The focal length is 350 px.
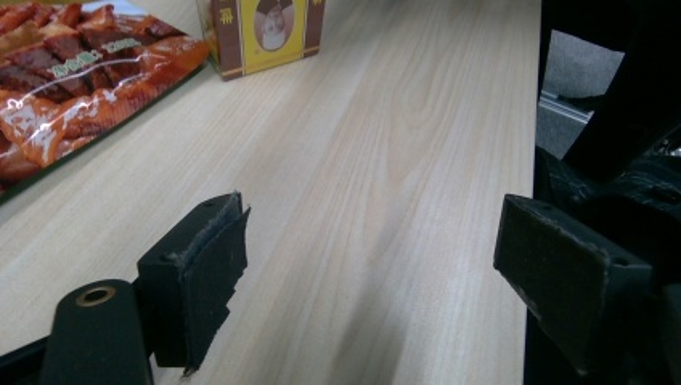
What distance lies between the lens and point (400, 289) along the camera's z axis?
13.8 cm

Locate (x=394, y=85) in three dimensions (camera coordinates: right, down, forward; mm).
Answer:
(32, -61, 200)

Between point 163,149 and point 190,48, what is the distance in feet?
0.194

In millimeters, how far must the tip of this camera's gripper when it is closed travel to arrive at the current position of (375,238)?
38

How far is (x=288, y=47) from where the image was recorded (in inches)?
7.32

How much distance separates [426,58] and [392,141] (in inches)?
3.03

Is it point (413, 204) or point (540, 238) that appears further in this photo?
point (413, 204)

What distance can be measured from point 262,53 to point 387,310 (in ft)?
0.456

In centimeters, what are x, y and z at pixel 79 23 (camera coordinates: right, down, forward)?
(-13.0, -8.4, 17.2)

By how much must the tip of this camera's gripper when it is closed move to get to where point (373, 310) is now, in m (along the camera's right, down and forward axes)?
(0.002, 0.038, 0.020)

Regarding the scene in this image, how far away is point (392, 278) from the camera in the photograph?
0.459 feet

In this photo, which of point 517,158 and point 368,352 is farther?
point 517,158

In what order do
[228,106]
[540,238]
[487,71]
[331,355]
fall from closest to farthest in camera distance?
[540,238] → [331,355] → [228,106] → [487,71]

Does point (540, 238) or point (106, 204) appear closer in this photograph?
point (540, 238)

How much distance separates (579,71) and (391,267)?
5.205ft

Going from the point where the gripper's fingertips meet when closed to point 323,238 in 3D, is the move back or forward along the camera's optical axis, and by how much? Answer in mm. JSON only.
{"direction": "forward", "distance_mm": 32}

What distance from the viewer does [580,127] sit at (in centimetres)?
116.9

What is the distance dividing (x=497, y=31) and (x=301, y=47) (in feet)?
0.496

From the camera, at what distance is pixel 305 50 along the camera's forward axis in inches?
7.68

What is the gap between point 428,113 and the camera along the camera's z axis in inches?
7.61

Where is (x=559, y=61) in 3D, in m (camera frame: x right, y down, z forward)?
(0.865, -0.510, 1.351)

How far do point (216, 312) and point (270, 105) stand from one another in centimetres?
12.4

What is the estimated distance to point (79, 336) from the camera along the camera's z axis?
0.052 meters

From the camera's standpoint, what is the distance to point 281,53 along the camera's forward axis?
0.187 metres

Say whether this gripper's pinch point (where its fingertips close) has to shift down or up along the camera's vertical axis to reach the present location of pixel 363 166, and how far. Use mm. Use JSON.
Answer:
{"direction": "up", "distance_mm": 19}

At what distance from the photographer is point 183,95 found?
171mm

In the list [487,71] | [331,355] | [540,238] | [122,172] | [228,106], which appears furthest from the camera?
[487,71]
